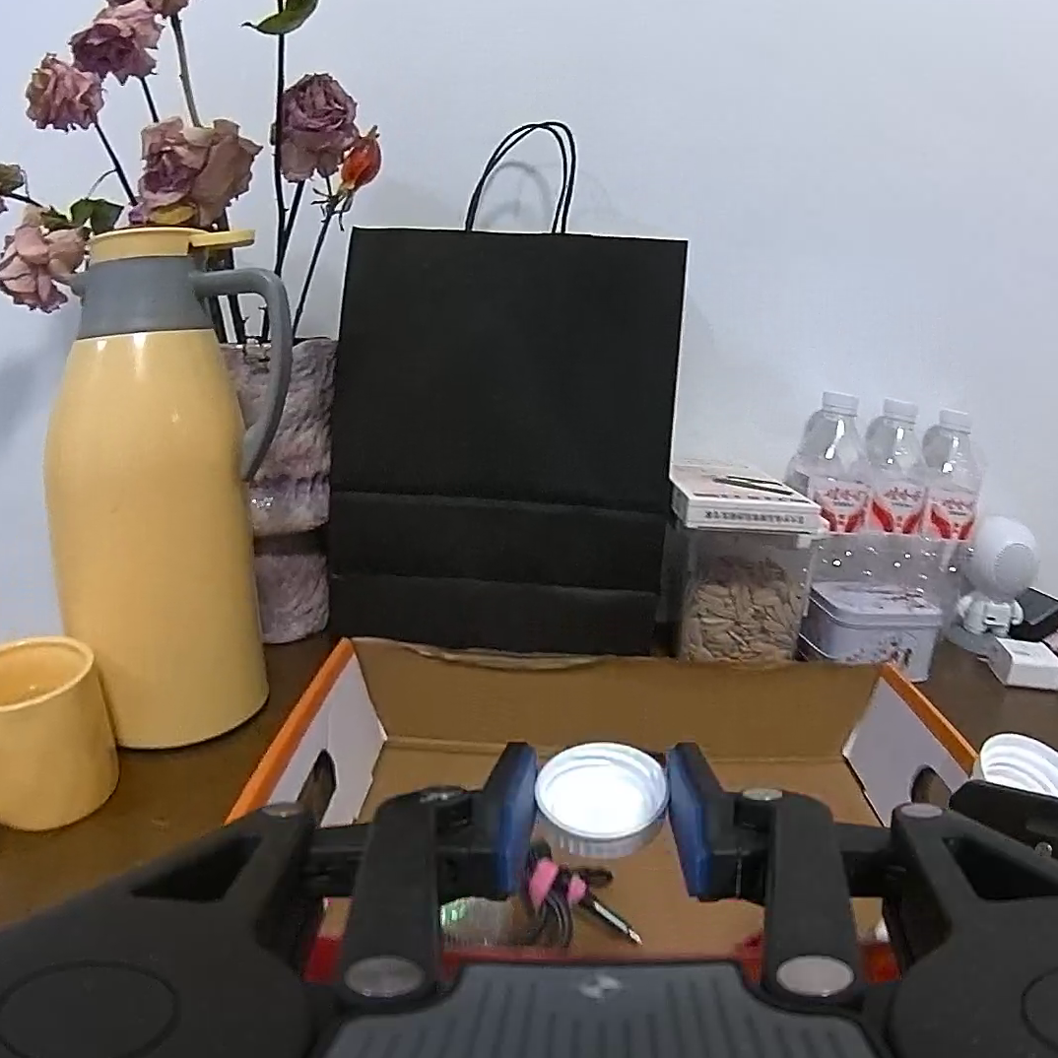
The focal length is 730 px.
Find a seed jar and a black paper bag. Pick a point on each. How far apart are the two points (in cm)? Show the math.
Seed jar: pixel (740, 588), depth ≈ 56.3 cm
Black paper bag: pixel (508, 450), depth ≈ 52.5 cm
Difference across the image ≈ 20.2 cm
Depth difference = 56.3 − 52.5 = 3.8 cm
Distance = √(difference across the image² + depth difference²) = √(20.2² + 3.8²) = 20.6 cm
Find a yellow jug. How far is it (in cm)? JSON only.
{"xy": [154, 509], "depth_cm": 35.7}
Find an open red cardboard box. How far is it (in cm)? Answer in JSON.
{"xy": [612, 696], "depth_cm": 42.8}
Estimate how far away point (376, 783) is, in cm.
39.0
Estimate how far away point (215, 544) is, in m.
0.39
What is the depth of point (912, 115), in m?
0.55
